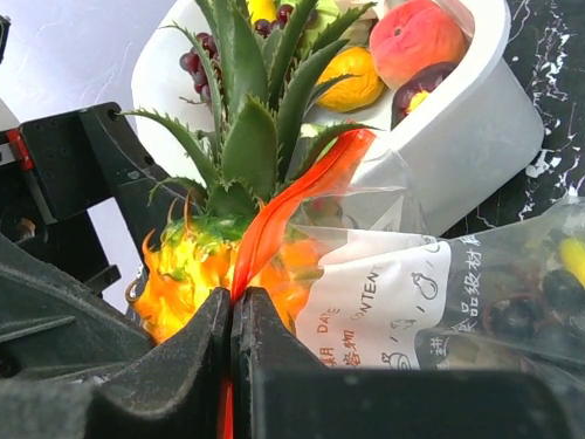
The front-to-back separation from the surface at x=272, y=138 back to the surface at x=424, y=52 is 22.8 centimeters.
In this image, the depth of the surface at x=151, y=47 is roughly 62.5 centimeters.
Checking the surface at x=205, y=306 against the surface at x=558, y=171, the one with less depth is the surface at x=205, y=306.
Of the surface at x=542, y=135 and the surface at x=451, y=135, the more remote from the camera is the surface at x=542, y=135.
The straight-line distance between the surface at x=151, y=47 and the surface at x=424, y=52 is 36.0 centimeters.
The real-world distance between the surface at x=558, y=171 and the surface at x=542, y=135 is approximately 2.8 centimeters.
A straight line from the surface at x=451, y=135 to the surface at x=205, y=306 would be 23.5 centimeters long.
